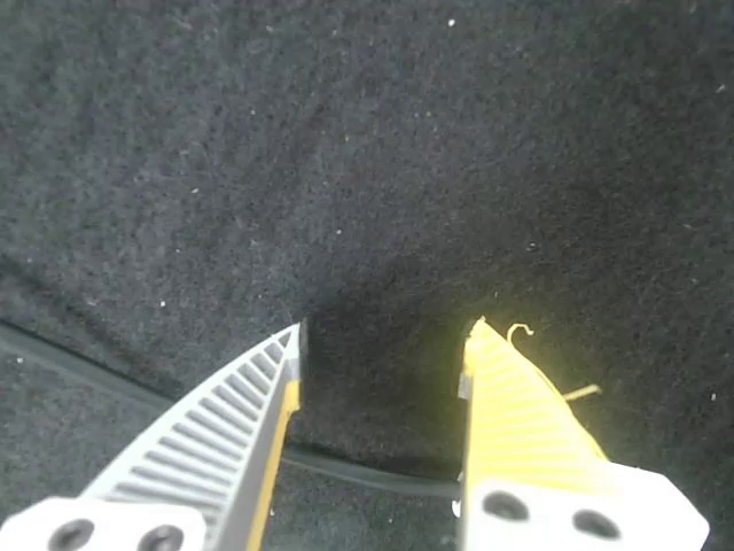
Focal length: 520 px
<question>Does the black table cloth seen at column 345, row 138 or point column 711, row 426 sit farther from the camera? Answer in a sentence.</question>
<answer>Point column 711, row 426 sits farther back.</answer>
<question>I want to know how far point column 367, row 488 is from the black table cloth seen at column 345, row 138. Tell me briefly.</question>
<answer>9.0 centimetres</answer>
<question>Which is the more faraway one, point column 367, row 444 or point column 124, row 54? Tell me briefly.</question>
<answer>Farther: point column 367, row 444</answer>
<question>Depth estimate for point column 535, row 248, please. Answer in a sentence.</question>
<answer>The depth is 12.2 centimetres.</answer>
<question>Depth ordering question: point column 603, row 101 in front of point column 367, row 488 relative to the camera? True or false?</question>
<answer>true</answer>
<question>Find the depth of point column 492, row 343. Answer in a sentence.</question>
<answer>It's 11.4 centimetres away.</answer>
<question>Based on this photo, what's the distance between point column 124, row 54 and point column 603, row 101? Tell me briefly.</question>
<answer>10.1 centimetres or so.</answer>
